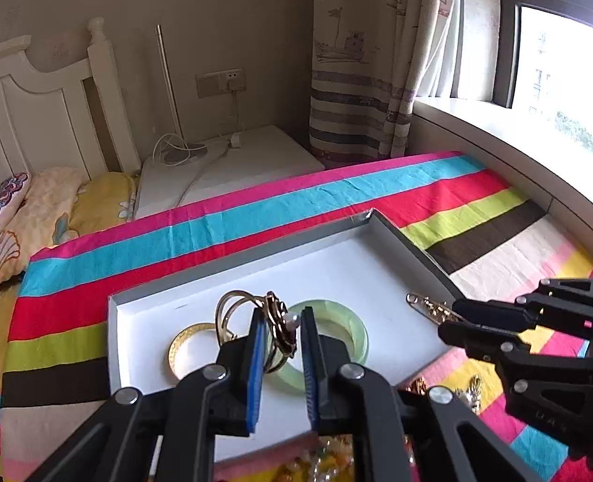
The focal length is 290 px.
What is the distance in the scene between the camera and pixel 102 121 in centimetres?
76.0

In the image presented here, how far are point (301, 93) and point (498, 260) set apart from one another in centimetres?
97.7

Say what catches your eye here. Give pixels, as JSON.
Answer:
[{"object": "flower-shaped charm", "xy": [273, 336]}]

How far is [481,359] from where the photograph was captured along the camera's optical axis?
129 millimetres

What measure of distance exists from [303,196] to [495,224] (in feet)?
0.920

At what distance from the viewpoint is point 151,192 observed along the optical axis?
71.9 centimetres

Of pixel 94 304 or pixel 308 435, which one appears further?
pixel 94 304

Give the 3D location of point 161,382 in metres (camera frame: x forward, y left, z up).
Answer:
(0.195, 0.108, -0.115)

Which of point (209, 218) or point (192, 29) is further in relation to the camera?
point (192, 29)

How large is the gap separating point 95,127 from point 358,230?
95.5 centimetres

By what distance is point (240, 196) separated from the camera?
0.399m

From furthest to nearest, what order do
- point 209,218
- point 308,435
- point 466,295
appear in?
point 209,218
point 466,295
point 308,435

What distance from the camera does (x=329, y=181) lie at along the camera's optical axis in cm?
42.6

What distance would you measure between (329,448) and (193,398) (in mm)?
140

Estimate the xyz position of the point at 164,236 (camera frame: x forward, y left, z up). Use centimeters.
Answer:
(34.1, 16.8, 0.7)

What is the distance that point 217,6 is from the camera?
27.64 inches

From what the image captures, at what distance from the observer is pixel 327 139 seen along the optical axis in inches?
32.26

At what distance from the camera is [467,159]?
499 mm
